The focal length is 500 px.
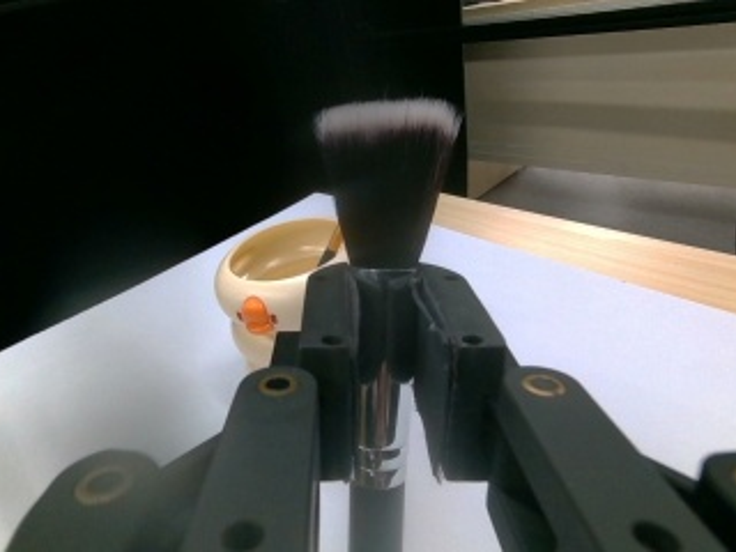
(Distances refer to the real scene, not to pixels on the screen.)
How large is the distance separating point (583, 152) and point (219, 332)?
1.400m

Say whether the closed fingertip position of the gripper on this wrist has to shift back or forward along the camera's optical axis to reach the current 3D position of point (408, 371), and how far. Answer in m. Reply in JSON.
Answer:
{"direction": "back", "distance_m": 0.023}

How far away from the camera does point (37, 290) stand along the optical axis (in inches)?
43.09

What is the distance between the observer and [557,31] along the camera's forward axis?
1068 mm

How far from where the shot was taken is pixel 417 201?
8.2 cm

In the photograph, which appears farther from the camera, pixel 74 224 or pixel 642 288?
pixel 74 224

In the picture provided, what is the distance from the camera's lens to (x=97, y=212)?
112.3 centimetres

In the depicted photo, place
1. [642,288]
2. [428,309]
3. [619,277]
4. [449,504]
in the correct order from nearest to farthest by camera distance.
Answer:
[428,309] → [449,504] → [642,288] → [619,277]

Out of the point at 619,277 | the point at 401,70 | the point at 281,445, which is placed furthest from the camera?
the point at 401,70

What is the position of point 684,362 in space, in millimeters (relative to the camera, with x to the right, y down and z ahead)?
(185, 51, 302)

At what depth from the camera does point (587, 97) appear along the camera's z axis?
1.435 m

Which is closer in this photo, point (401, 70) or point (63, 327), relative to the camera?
point (63, 327)

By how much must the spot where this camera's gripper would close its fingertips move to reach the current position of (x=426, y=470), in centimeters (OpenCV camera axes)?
(2.9, 9.9, 15.9)

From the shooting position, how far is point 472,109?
174.0cm

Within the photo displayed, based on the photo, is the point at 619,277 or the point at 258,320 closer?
the point at 258,320

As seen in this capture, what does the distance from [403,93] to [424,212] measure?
1380mm

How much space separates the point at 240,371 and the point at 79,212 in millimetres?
947

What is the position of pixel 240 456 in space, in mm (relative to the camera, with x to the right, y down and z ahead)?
(-14, 20, 53)

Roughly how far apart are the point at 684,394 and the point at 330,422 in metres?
0.280

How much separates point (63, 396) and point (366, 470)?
39.2 cm

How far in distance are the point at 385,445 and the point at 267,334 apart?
20.2 centimetres

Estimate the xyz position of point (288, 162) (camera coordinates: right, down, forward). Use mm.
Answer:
(-219, -312, 1358)

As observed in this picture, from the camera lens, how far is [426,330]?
0.082 meters

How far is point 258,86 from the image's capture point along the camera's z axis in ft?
4.128

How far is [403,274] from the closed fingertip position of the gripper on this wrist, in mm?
27

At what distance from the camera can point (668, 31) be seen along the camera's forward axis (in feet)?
4.019

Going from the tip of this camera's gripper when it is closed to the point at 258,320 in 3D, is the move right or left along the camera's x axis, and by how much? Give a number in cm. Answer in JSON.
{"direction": "left", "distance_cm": 6.3}
